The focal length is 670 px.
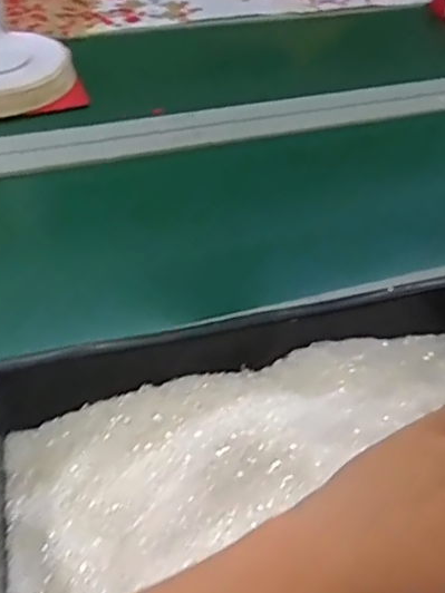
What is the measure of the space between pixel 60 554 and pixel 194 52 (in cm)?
88.6

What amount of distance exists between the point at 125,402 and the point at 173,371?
4.2cm

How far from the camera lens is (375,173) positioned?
0.89m

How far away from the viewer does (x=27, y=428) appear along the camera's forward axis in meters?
0.52

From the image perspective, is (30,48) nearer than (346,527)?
No

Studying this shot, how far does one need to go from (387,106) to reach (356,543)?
77.6 cm

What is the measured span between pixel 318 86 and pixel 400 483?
0.95m

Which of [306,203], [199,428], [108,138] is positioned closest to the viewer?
[199,428]

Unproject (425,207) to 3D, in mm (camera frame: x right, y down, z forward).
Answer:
(283, -123, 908)

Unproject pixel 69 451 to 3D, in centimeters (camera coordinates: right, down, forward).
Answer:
(-10.7, 10.9, 48.9)

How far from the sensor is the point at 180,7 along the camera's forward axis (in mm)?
1209

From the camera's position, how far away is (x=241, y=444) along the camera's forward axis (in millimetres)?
480

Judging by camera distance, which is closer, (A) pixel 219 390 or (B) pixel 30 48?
(A) pixel 219 390

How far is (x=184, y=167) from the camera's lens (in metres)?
0.93

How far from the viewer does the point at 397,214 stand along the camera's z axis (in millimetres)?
936

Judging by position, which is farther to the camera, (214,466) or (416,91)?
(416,91)

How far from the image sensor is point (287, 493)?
1.509ft

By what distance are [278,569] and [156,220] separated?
72.2 cm

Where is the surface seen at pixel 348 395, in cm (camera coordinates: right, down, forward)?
(9.6, 7.4, 51.2)

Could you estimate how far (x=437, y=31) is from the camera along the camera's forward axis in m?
1.11

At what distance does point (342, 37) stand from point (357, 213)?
34.3 centimetres

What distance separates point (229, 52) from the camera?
1.11m

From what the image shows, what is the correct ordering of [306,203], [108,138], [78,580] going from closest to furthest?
[78,580], [108,138], [306,203]
